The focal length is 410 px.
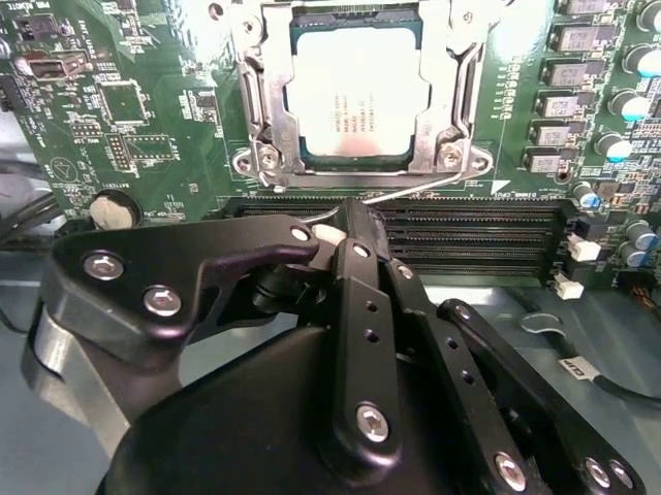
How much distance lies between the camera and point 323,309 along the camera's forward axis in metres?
0.101

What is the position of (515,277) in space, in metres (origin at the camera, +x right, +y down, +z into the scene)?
(0.087, 0.015, 0.188)

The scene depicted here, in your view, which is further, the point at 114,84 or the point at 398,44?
the point at 114,84

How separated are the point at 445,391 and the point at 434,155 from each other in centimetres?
9.9

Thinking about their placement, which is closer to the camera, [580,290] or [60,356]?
[60,356]

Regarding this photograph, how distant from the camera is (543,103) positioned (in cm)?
13.8

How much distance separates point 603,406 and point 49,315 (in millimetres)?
173

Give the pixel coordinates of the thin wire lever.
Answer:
(423,185)

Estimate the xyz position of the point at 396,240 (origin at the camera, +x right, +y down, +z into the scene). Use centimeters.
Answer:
(3.0, -0.2, 18.4)

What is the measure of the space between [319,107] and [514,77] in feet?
0.225

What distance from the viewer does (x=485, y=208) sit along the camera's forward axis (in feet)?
0.551

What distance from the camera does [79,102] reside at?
164 millimetres

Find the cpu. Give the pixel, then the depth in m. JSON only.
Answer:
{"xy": [357, 98], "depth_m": 0.143}

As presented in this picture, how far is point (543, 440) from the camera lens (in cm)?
8.6

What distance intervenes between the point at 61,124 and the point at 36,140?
17 mm

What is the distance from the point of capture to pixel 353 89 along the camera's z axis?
142 millimetres

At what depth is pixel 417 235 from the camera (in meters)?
0.180

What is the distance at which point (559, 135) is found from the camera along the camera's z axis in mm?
143

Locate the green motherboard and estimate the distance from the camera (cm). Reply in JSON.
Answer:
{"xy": [156, 133], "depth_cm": 16.8}

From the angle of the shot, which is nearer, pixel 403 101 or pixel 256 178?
pixel 403 101
